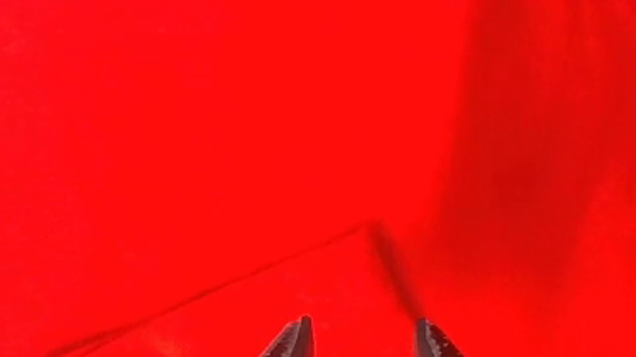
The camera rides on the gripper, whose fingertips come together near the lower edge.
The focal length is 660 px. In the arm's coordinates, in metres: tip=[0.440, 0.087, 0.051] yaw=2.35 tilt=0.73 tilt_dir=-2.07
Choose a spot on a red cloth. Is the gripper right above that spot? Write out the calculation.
Red cloth: pixel (140, 73)
Going straight down, the gripper lands at: (389, 310)
Error right in the picture ≈ -0.070 m
Error up in the picture ≈ 0.063 m
Picture right, in the arm's axes = (cos(yaw), sin(yaw)) = (cos(2.35), sin(2.35)) = (-0.703, 0.711)
Picture up, in the arm's axes = (-sin(yaw), cos(yaw)) = (-0.711, -0.703)
Move = error right × picture right + error up × picture up = -0.070 × (-0.703, 0.711) + 0.063 × (-0.711, -0.703) = (0.004, -0.094) m
New position = tip + move = (0.440, 0.087) + (0.004, -0.094) = (0.444, -0.007) m
Distance to move = √(0.004² + (-0.094)²) = 0.094 m
Lined up (within 0.02 m)? 0.094 ≥ 0.02, so no
